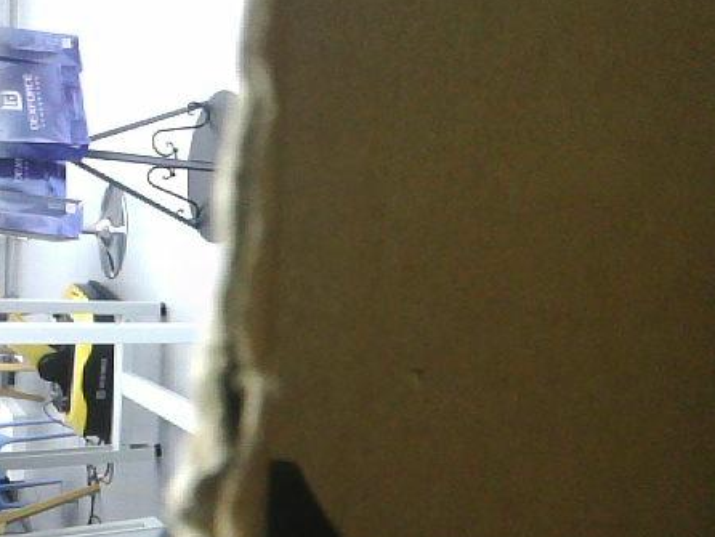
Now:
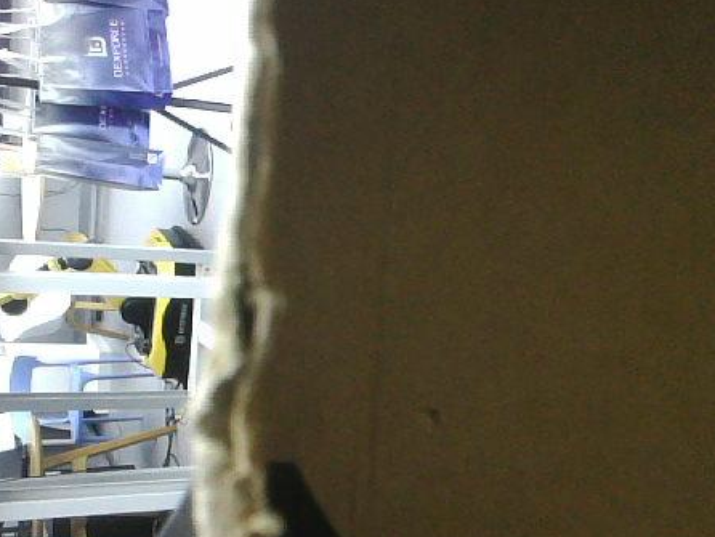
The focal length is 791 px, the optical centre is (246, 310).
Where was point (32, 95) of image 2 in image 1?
out of view
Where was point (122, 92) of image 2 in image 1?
[39, 143]
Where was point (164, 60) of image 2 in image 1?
[79, 113]
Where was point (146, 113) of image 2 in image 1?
[62, 164]
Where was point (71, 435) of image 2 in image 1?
out of view
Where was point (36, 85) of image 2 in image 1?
out of view
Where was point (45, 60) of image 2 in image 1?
out of view
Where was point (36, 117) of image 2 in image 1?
out of view
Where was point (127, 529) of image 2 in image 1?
out of view
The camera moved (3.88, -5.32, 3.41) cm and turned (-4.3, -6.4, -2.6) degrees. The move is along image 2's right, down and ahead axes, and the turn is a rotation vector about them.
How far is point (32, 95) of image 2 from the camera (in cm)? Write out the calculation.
Match in image 1: out of view, so can't triangulate
Depth by eye: about 252.5 cm
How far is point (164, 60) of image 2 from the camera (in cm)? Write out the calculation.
Match in image 1: (79, 113)
Lens distortion: small
Corrected for the turn = (79, 113) rotated by (4.3, 6.4, 2.6) degrees = (177, 47)
Disparity in x = 177 - 164 = 13 px
Pixels from centre = 177 - 246 = -69 px
Depth = (focal length * move right - pixels from centre * move ahead) / disparity = (791 * 3.88 - (-69) * 3.41) / 13 = (3069.08 - (-235.29)) / 13 = 3304.37 / 13 = 254.2 cm
